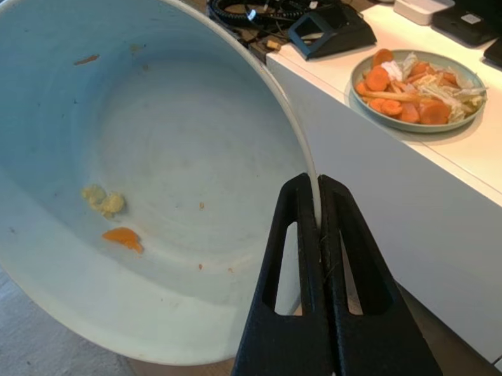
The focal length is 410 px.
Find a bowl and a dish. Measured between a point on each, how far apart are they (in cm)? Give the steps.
Bowl: at (434, 58), depth ≈ 66.1 cm
Dish: at (411, 84), depth ≈ 58.8 cm
Offset across the image ≈ 8.7 cm
Depth offset = 66.1 − 58.8 = 7.3 cm
Straight-line distance = √(offset across the image² + depth offset²) = √(8.7² + 7.3²) = 11.4 cm
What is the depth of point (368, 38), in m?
0.717
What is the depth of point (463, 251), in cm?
58.4
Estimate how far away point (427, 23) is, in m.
0.780
